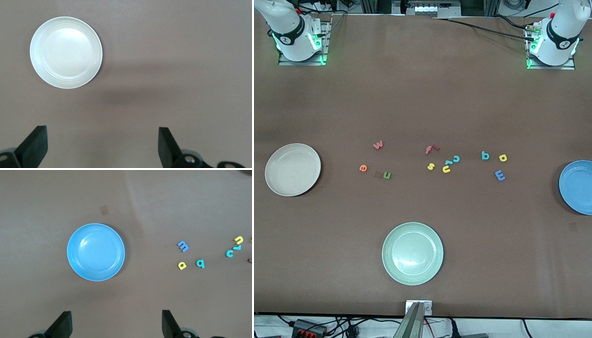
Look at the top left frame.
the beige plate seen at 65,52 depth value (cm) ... 53.4
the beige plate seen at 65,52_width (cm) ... 19.9
